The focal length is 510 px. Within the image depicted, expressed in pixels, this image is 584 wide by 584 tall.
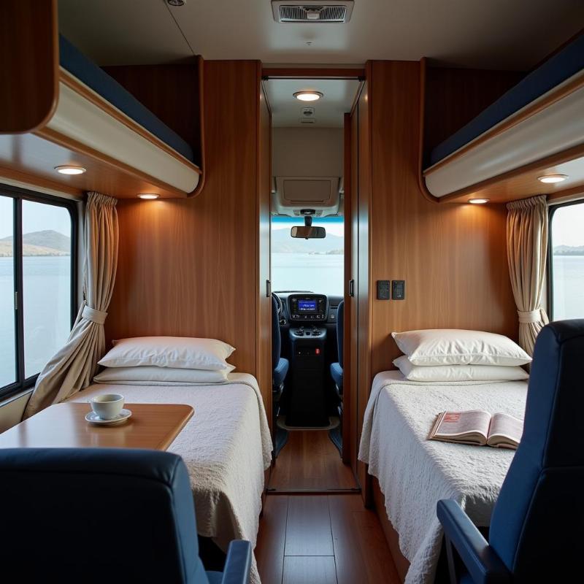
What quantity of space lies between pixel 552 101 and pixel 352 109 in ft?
7.44

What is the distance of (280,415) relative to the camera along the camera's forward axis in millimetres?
5066

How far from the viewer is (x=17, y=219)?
2.54 m

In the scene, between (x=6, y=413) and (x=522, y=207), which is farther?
(x=522, y=207)

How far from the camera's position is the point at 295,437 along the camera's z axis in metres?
4.42

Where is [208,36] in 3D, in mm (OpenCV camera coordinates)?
(-442, -1348, 2717)

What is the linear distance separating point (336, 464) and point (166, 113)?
2.71 m

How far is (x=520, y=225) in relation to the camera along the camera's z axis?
120 inches

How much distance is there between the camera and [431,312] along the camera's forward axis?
10.3 ft

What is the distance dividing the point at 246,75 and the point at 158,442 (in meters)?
2.30

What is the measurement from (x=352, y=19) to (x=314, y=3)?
0.29m

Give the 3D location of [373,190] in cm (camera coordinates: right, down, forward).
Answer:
(49, -61, 307)

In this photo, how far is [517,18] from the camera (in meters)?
2.49

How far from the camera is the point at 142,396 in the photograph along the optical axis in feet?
8.54

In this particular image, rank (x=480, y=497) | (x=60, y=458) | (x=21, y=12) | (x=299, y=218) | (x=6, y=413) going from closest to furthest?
(x=60, y=458) < (x=21, y=12) < (x=480, y=497) < (x=6, y=413) < (x=299, y=218)

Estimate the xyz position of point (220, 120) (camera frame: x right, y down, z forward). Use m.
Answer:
(-0.43, -1.04, 3.11)

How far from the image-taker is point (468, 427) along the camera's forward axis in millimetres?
2020

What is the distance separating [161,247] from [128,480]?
2504 millimetres

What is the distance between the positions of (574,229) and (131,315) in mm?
2677

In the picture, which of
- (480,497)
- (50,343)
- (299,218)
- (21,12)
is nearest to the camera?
(21,12)

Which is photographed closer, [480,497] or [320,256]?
[480,497]

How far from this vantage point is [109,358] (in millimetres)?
2873

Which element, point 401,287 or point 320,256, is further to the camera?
point 320,256
